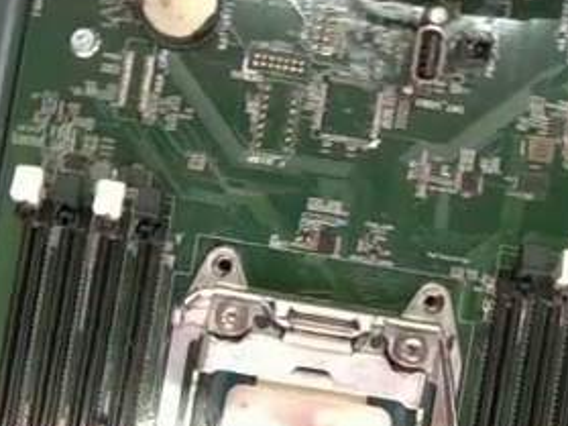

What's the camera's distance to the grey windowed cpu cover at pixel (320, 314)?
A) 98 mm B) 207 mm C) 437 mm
B) 207 mm
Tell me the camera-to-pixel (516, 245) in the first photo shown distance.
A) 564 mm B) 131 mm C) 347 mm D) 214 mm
D) 214 mm
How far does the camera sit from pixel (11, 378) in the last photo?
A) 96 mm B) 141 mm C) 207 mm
C) 207 mm
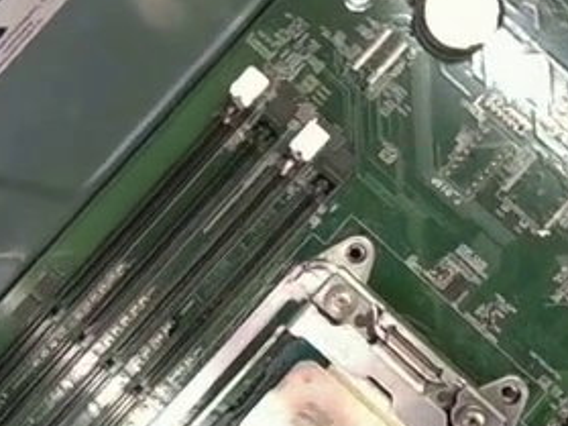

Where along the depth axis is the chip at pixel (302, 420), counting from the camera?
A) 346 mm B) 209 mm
B) 209 mm
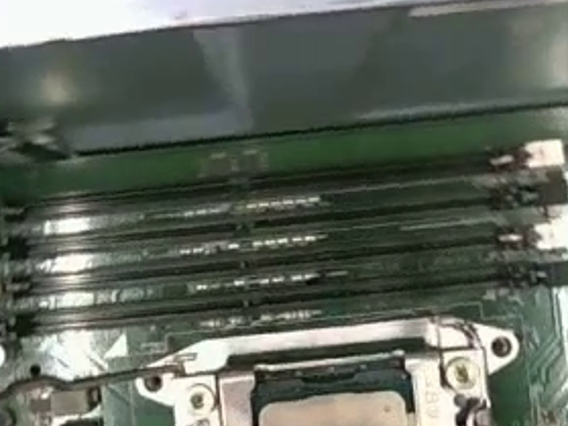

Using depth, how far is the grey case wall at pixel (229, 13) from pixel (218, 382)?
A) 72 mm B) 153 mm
B) 153 mm
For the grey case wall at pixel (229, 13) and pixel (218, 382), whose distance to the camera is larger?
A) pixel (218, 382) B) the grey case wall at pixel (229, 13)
A) pixel (218, 382)
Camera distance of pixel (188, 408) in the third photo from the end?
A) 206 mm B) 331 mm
A) 206 mm
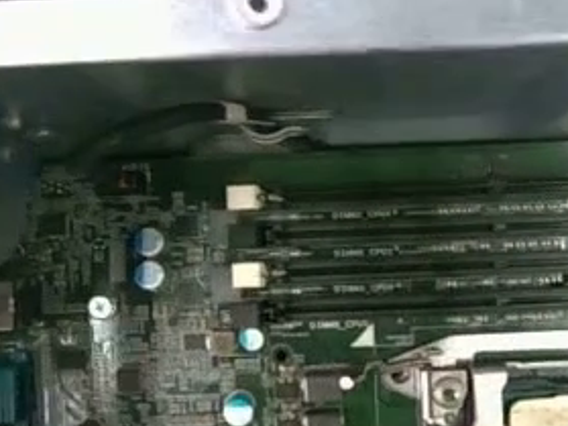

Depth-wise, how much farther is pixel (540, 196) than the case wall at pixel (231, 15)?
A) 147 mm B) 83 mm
A) 147 mm
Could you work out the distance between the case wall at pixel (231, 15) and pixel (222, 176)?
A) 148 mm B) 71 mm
A) 148 mm
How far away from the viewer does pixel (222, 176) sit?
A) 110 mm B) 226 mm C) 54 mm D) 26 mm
B) 226 mm
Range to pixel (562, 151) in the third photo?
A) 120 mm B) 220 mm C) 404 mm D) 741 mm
B) 220 mm
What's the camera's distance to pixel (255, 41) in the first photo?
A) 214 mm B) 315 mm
A) 214 mm
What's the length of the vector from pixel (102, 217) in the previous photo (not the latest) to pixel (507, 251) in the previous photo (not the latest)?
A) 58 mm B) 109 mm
B) 109 mm
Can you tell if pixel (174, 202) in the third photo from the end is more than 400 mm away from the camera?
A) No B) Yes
A) No
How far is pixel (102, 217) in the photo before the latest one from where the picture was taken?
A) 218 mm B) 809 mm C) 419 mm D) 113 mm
A) 218 mm
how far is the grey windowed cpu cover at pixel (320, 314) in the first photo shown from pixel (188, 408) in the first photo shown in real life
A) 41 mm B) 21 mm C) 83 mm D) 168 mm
A) 41 mm
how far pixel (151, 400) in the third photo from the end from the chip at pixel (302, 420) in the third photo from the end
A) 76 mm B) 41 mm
B) 41 mm
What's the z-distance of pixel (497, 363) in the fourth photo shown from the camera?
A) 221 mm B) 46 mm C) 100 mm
A) 221 mm
